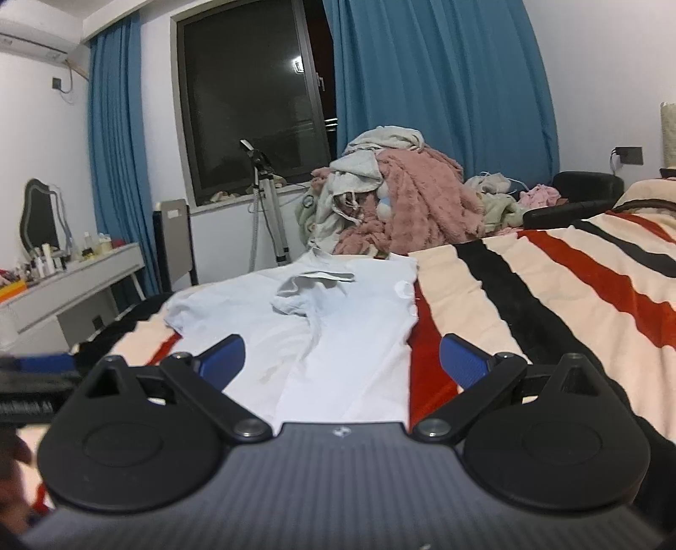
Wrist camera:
Is the distance from the camera to the tripod seen at (266, 212) greater than the distance to the bedspread seen at (549, 288)? yes
For this image, determine the depth of pixel (268, 79). Measure in mm. A rough figure will do. Just the number. 1737
Tell me the distance from the camera to the shirt seen at (338, 322). Measure in mm. A rough figure will do. Just the number. 494
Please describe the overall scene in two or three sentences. The photo shows a bedroom with a striped bed in the foreground, on which a white garment is spread out. Behind the bed are a large heap of clothes and fabrics, a dark window and blue curtains. A white table with a mirror and various small items stands on the left, and parts of a gripper are visible at the bottom.
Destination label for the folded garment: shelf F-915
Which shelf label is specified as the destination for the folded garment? Shelf F-915
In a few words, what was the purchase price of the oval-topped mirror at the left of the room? The photo cannot show this.
Judging from the image, how far is the shirt seen at (338, 322) from the tripod seen at (266, 212) in mm? A rough figure will do. Just the number. 1283
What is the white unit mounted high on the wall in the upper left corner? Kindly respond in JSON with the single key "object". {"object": "air conditioner"}
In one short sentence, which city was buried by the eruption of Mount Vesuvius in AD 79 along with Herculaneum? The city was Pompeii.
